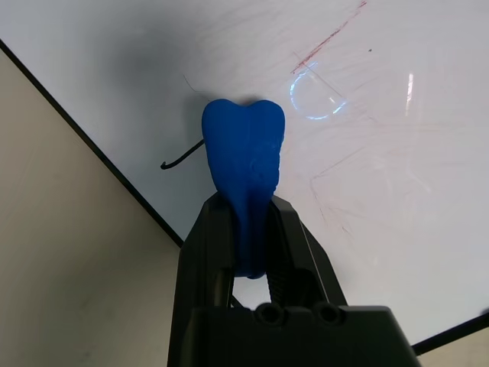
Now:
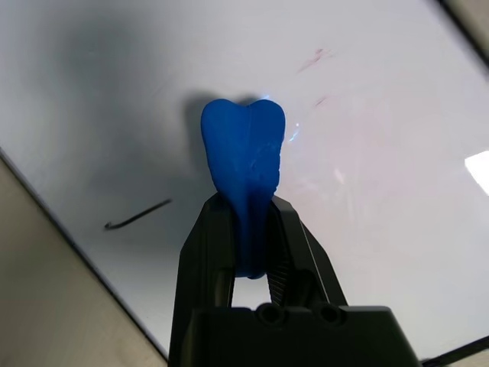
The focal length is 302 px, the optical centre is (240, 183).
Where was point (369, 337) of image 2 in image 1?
on the gripper
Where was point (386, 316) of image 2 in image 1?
on the gripper
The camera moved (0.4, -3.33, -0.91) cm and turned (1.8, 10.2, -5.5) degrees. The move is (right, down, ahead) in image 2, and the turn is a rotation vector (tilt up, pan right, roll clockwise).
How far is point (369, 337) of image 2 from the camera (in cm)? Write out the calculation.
Match in image 1: it moves with the camera, so can't triangulate
Depth by eye ≈ 6.3 cm
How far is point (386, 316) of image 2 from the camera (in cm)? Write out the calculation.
Match in image 1: it moves with the camera, so can't triangulate
Depth by eye ≈ 6.8 cm
